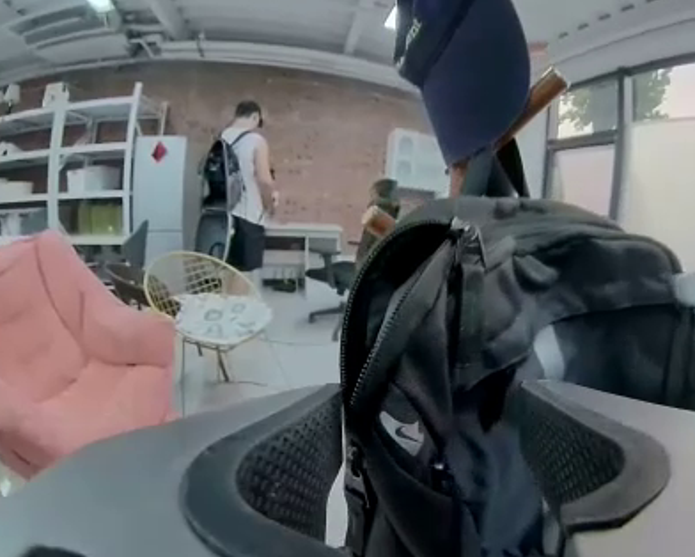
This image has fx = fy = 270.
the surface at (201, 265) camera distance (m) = 1.39
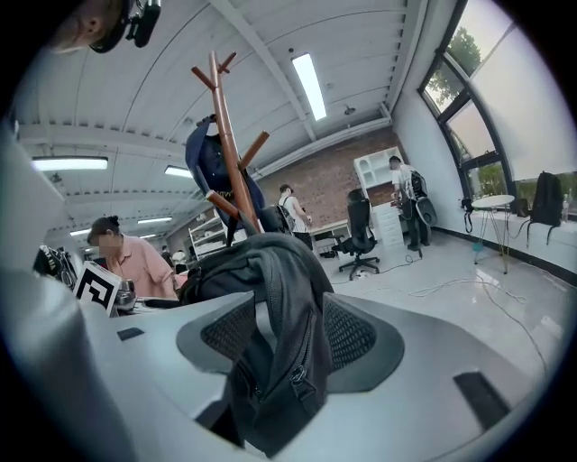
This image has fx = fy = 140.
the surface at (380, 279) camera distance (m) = 1.51
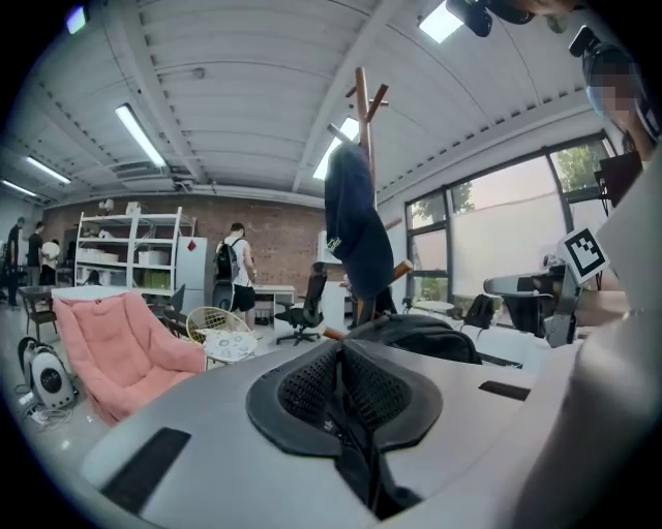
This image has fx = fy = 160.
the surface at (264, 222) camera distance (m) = 3.07
